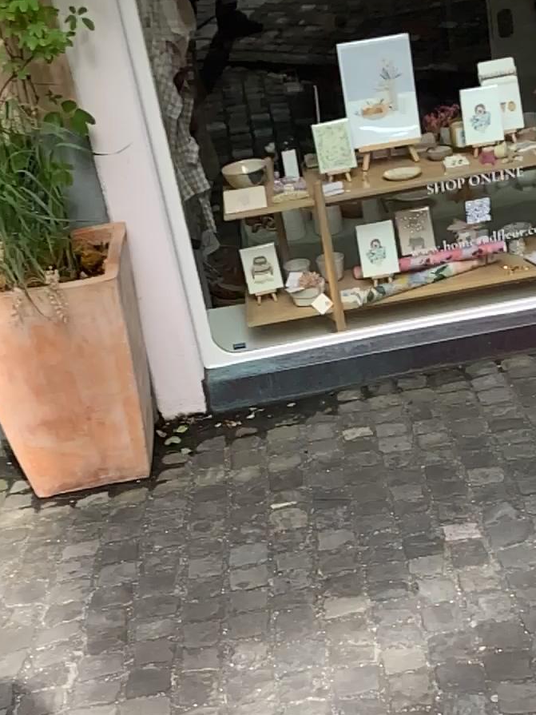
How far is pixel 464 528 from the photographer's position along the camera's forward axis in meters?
2.96

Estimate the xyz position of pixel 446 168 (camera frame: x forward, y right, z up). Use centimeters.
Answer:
(399, 56, 58)

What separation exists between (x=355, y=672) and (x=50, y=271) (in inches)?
54.9

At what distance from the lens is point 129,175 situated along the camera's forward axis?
4.24m

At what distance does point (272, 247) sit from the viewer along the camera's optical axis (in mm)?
4256

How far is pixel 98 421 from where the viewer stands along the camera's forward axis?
3.41 m

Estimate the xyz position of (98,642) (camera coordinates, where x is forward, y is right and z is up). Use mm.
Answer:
(2772, -370, -623)

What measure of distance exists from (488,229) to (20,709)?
7.90 feet

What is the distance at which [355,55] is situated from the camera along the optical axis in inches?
160

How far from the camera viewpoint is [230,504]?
3.29 meters

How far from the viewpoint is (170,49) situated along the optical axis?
479cm

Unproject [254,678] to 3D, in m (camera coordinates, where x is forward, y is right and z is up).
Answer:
(2.53, -0.03, -0.65)

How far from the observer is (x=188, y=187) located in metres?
4.65

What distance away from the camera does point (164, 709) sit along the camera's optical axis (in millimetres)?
2490
